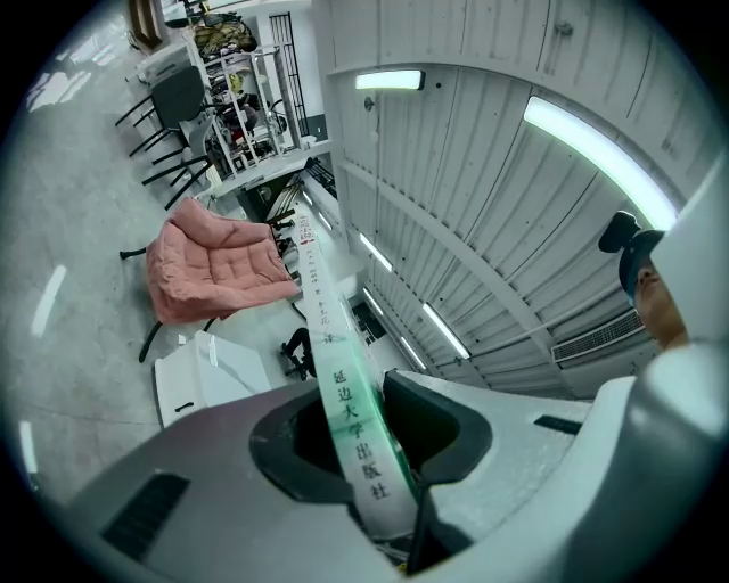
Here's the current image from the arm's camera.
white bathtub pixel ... can't see any white bathtub
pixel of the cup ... not found
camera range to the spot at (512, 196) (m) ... 1.21
